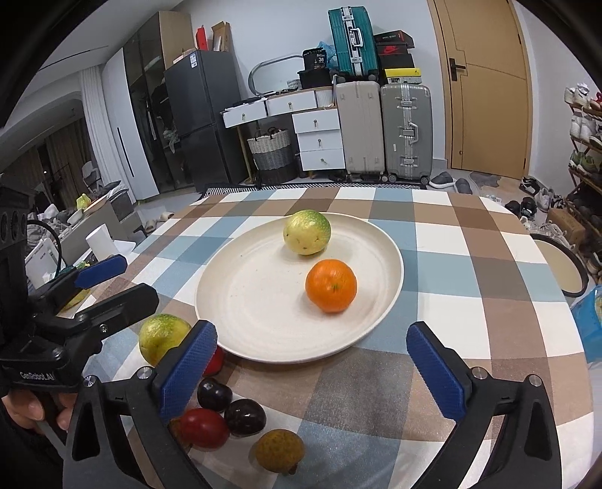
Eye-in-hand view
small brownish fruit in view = Yes.
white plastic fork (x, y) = Not in frame.
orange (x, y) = (331,286)
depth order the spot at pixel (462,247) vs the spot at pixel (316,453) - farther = spot at pixel (462,247)
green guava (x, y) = (162,337)
